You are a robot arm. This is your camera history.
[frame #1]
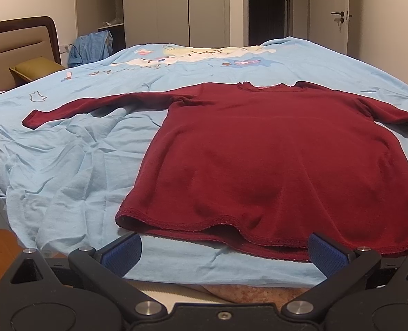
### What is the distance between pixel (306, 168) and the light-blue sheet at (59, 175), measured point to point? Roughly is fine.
around 32 cm

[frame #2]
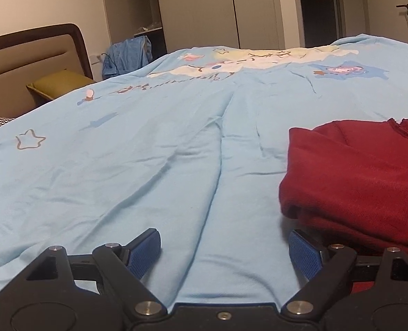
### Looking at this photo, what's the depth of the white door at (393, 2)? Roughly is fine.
around 149 cm

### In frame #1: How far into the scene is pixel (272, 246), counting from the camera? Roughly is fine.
around 25 cm

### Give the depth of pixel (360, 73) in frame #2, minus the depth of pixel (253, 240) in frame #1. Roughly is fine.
33 cm

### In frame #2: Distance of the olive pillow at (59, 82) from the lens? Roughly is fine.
around 142 cm

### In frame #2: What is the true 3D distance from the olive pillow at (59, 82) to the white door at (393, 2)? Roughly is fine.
around 277 cm

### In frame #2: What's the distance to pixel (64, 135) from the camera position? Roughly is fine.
around 49 cm

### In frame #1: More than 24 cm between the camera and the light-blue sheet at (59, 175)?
yes

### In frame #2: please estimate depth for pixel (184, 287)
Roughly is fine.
around 14 cm

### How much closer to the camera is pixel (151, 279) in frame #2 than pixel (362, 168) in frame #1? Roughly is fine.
16 cm

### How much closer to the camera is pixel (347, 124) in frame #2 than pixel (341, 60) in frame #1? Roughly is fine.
67 cm

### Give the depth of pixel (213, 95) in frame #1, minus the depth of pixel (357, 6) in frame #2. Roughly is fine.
-218 cm

